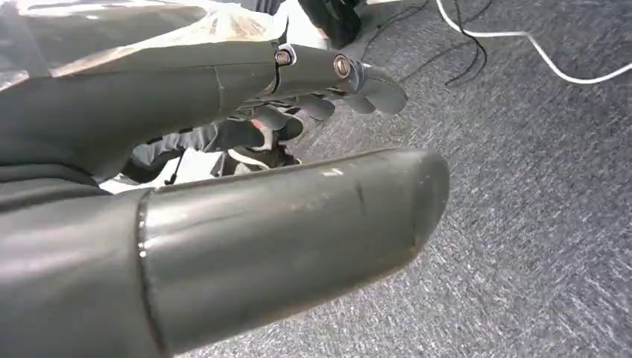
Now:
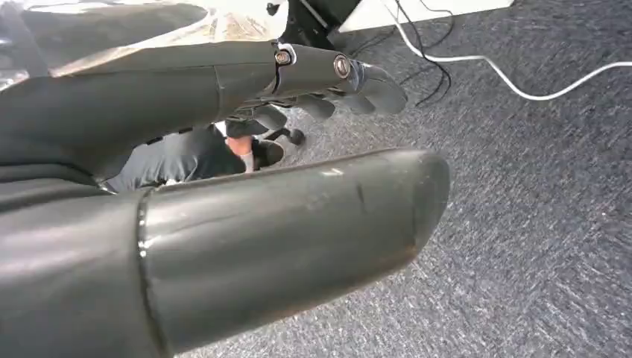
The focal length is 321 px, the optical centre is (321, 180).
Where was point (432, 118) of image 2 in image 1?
[462, 98]
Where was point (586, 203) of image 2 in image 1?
[626, 197]
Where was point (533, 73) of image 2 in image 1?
[578, 54]
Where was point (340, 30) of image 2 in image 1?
[368, 2]
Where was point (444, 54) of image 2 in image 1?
[481, 29]
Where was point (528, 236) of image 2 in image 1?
[557, 227]
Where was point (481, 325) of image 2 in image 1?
[499, 315]
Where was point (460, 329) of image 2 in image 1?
[476, 316]
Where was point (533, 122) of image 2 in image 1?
[573, 107]
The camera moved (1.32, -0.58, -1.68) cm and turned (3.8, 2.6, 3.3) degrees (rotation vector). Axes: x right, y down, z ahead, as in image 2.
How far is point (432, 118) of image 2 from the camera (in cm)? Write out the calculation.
Same point in image 1: (462, 98)
Lens distortion: small
With the camera's turn undone = (462, 98) rotated by (-3.8, -2.6, -3.3) degrees = (439, 114)
Parallax in x = 439 - 432 = 7 px, too small to triangulate
Estimated depth ≈ 87.4 cm
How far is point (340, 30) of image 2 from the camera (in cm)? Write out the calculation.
Same point in image 1: (368, 2)
Lens distortion: small
With the camera's turn undone = (368, 2) rotated by (-3.8, -2.6, -3.3) degrees = (343, 28)
Parallax in x = 343 - 340 = 3 px, too small to triangulate
Estimated depth ≈ 149.4 cm
